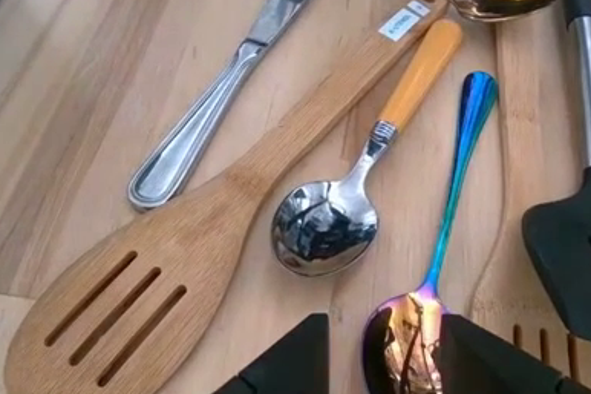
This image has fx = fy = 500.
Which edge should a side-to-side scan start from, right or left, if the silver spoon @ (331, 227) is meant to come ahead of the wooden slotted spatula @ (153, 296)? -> Right.
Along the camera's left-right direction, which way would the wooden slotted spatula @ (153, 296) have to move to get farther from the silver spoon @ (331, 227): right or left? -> Left.
